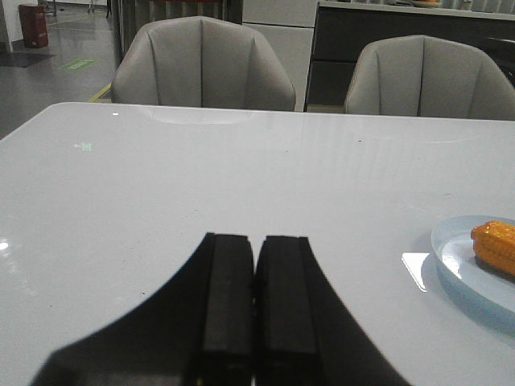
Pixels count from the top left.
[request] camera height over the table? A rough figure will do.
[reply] The camera is at 0.25 m.
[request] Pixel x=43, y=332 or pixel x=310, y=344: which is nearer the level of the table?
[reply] It's pixel x=43, y=332.
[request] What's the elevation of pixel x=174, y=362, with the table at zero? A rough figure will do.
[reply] It's 0.20 m up.
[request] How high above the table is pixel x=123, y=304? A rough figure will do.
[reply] Its height is 0.00 m.
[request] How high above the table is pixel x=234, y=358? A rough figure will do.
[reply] Its height is 0.19 m.
